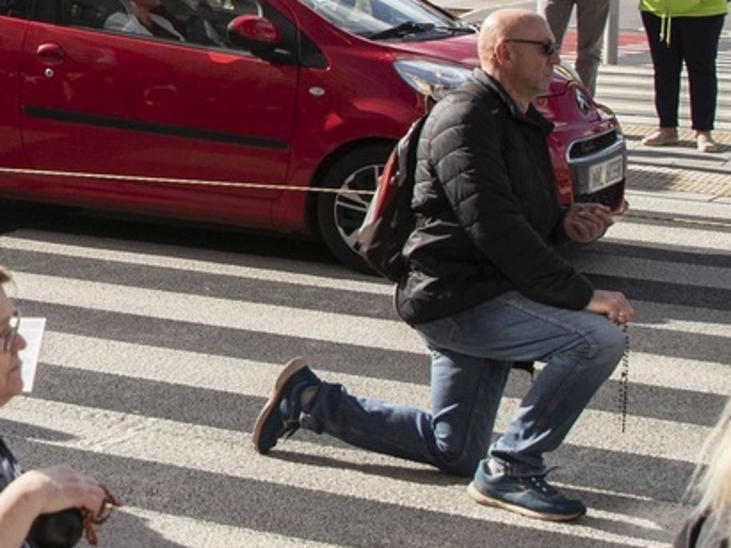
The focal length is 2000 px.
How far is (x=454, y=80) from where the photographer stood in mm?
9596

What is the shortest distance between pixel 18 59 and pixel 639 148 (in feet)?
16.5

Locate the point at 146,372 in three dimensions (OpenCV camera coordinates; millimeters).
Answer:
(-872, 394, 8037)

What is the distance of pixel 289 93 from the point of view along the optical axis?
9.69m

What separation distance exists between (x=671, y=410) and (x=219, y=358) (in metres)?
1.90

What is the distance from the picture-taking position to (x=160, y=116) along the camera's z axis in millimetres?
9901

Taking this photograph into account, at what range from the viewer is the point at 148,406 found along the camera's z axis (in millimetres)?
7572

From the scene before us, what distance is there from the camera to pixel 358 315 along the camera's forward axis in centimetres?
903

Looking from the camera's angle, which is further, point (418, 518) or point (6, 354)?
point (418, 518)

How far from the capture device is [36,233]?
10.7 meters

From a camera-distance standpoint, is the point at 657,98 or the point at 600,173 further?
the point at 657,98

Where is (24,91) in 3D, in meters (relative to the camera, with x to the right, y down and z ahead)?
(-1.71, -0.91, 10.14)

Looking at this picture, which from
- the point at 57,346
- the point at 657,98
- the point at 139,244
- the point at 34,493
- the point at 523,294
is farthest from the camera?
the point at 657,98

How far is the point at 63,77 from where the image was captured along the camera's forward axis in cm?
1004

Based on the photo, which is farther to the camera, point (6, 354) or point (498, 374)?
point (498, 374)

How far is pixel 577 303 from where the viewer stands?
6.08m

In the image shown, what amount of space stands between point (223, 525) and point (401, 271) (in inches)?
38.8

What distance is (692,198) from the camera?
1194cm

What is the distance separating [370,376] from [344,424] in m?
1.35

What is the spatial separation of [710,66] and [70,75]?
5022 millimetres

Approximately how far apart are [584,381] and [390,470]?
101 cm

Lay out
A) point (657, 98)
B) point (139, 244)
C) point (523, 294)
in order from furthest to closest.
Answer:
1. point (657, 98)
2. point (139, 244)
3. point (523, 294)

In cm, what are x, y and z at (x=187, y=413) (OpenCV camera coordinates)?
(-66, 52, 748)
